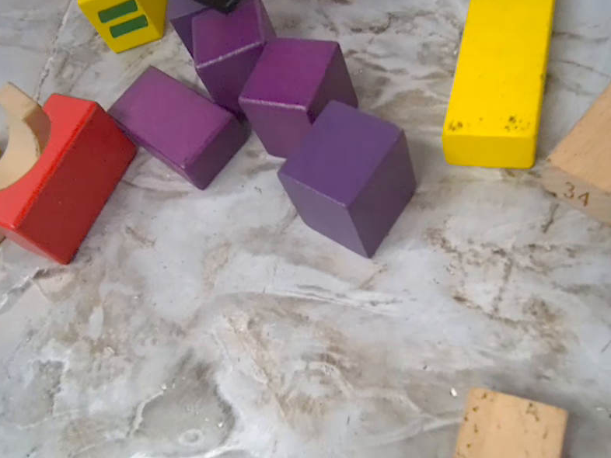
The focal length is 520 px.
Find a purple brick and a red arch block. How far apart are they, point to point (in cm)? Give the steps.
Purple brick: pixel (347, 178), depth ≈ 15.6 cm
Red arch block: pixel (47, 209), depth ≈ 20.2 cm
Offset across the image ≈ 11.5 cm
Depth offset = 20.2 - 15.6 = 4.6 cm
Distance = sqrt(offset across the image^2 + depth offset^2) = sqrt(11.5^2 + 4.6^2) = 12.4 cm
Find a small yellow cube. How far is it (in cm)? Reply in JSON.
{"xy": [124, 6], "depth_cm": 24.4}
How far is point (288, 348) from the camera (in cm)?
17.3
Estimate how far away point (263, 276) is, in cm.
18.7
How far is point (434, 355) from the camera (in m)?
0.158
